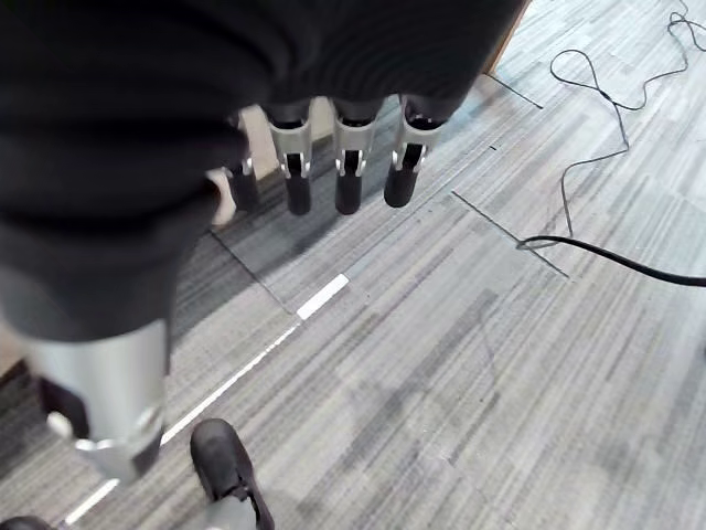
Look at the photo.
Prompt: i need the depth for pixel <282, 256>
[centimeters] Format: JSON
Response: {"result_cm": 69.8}

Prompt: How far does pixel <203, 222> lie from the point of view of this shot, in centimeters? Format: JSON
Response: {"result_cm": 7.0}

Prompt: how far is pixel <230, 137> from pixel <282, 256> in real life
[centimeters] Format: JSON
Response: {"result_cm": 64.2}

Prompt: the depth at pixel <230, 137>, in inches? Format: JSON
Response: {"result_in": 2.6}

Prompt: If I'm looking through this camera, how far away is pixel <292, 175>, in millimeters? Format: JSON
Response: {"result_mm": 183}

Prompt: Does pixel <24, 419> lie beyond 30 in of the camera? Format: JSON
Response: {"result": false}

